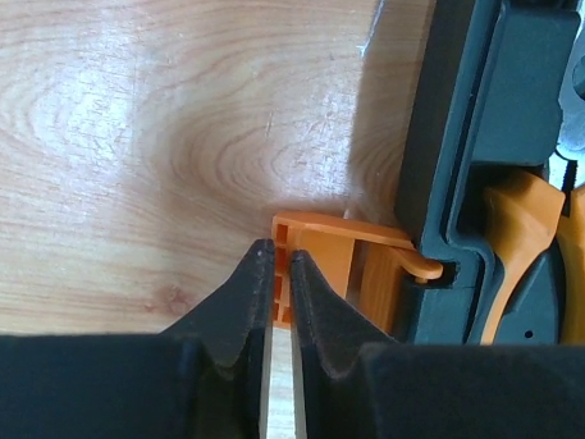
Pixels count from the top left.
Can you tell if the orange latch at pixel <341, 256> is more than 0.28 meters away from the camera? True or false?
false

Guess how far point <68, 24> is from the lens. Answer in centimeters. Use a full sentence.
The z-distance from the camera to point <68, 24> is 12.5 centimeters.

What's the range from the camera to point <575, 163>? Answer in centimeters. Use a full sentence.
The depth of point <575, 163> is 14.0 centimeters.

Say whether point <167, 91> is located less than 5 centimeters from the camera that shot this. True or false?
false

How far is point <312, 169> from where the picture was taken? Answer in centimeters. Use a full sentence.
Point <312, 169> lies at roughly 15.1 centimeters from the camera.

